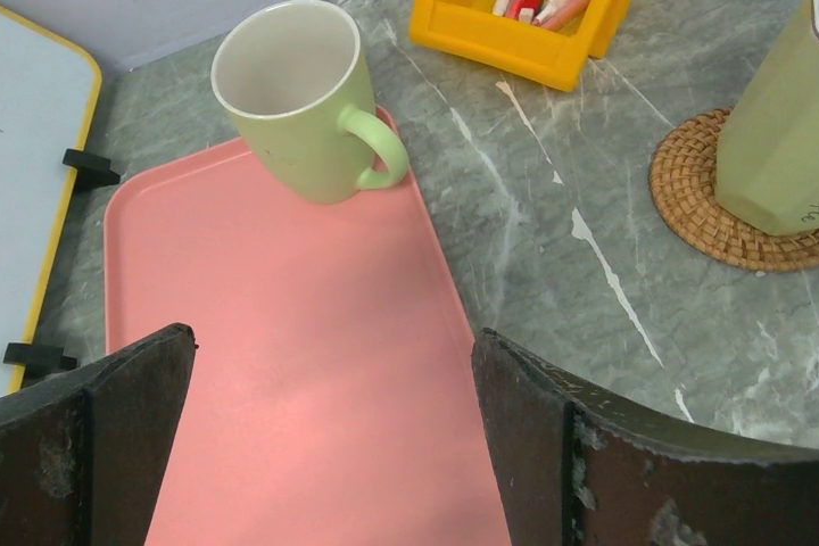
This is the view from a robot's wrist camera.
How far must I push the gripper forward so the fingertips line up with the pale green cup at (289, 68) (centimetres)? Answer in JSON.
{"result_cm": 20.0}
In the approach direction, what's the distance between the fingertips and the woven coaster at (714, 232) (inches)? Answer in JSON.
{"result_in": 4.3}
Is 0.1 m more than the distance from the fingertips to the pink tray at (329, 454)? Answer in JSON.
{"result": false}
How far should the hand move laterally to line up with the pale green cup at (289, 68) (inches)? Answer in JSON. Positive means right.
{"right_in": -1.3}
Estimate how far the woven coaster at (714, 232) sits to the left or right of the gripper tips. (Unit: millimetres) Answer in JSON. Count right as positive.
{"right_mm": 205}
